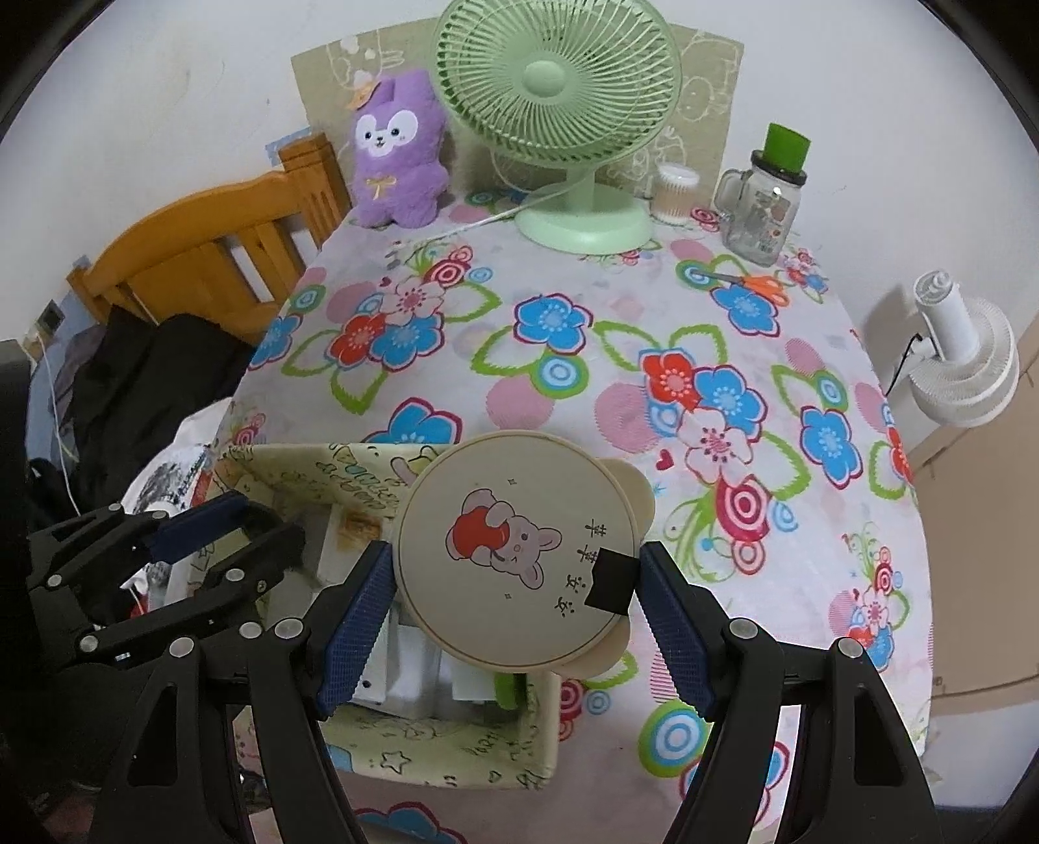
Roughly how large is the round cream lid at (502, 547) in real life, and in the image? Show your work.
Real size ≈ 6.0 cm
Edge pixels: (396, 520), (591, 570)
Size in the image = √((591 − 396)² + (570 − 520)²) = 201 px
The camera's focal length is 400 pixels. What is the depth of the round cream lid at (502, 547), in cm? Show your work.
Depth = focal length × real size ÷ size in the image = 400 × 6.0 ÷ 201 = 11.9 cm
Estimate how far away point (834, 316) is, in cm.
36.3
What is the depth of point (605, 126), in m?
0.249
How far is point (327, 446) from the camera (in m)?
0.188
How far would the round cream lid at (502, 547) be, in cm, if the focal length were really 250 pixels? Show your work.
Depth = focal length × real size ÷ size in the image = 250 × 6.0 ÷ 201 = 7.5 cm
